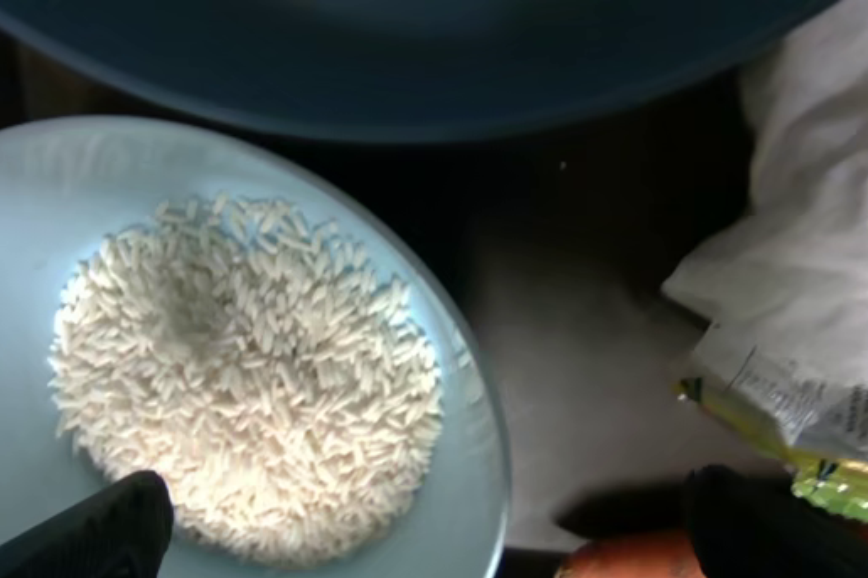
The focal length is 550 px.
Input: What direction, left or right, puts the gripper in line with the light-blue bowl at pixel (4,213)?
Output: left
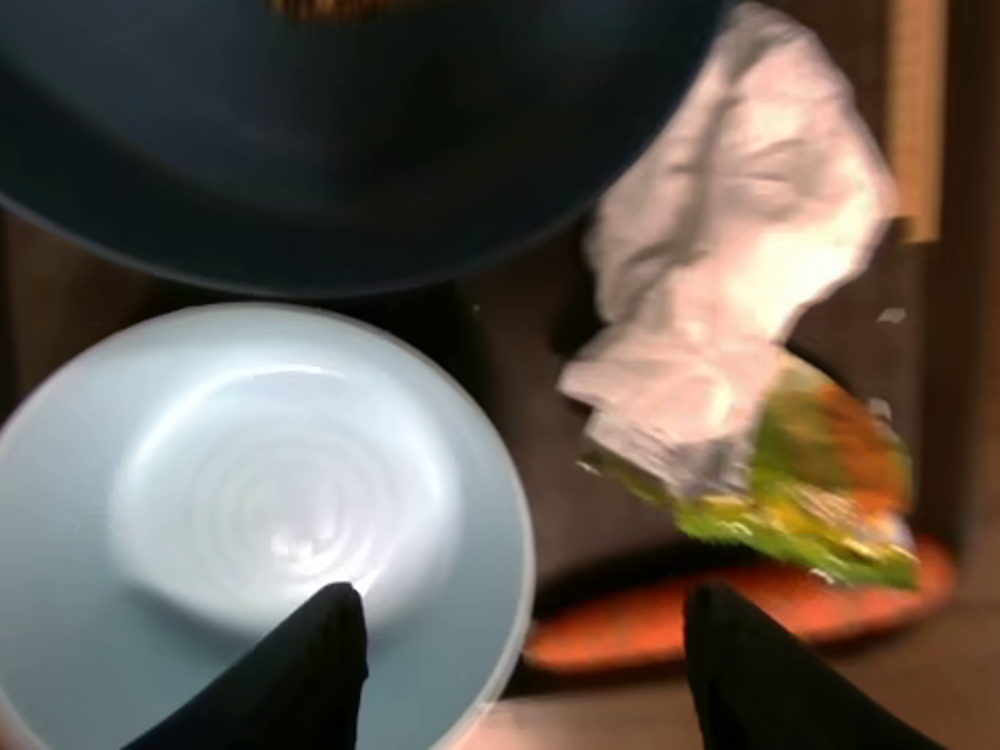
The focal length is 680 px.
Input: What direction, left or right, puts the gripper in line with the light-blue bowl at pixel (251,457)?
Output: left
